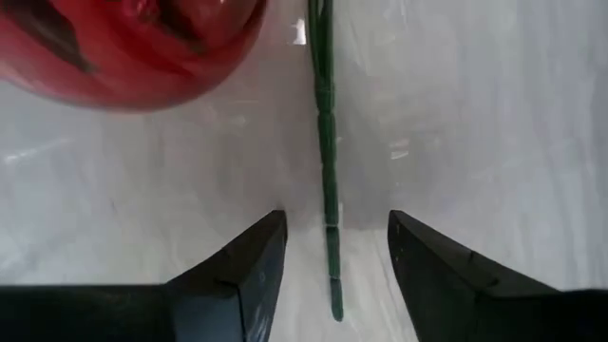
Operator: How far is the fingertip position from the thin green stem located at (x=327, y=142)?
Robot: Approximately 0.029 m.
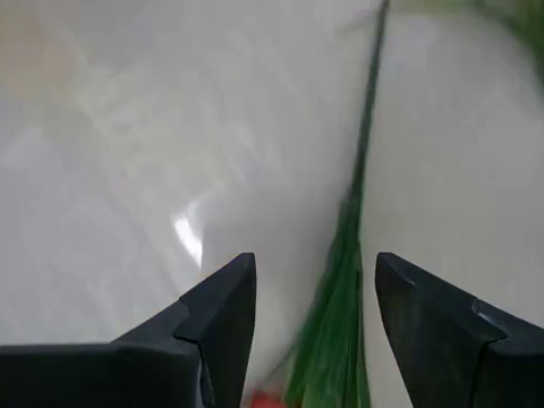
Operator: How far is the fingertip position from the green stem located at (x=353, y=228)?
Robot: Approximately 0.102 m.
